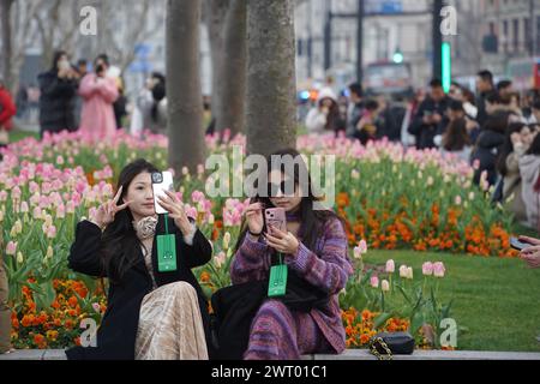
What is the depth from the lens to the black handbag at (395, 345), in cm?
1101.7
